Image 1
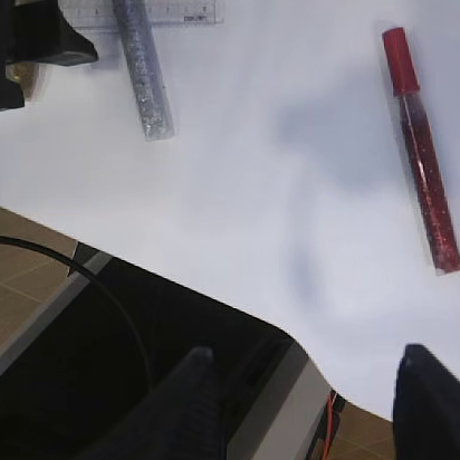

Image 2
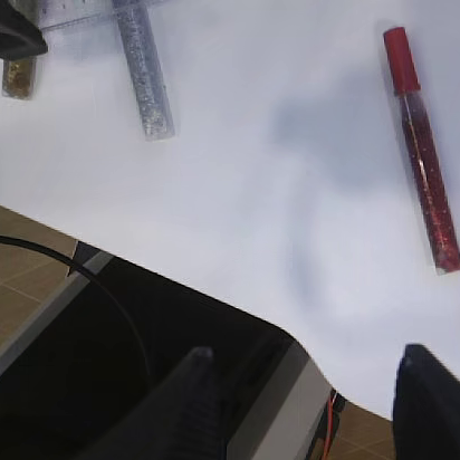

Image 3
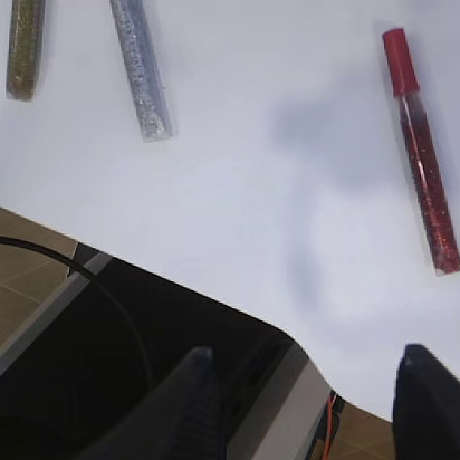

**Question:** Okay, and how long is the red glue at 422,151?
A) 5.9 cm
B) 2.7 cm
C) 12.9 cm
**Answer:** C

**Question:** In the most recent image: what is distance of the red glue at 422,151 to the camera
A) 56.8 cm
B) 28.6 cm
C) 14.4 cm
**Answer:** B

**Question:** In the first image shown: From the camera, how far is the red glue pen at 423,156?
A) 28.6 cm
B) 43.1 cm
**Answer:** A

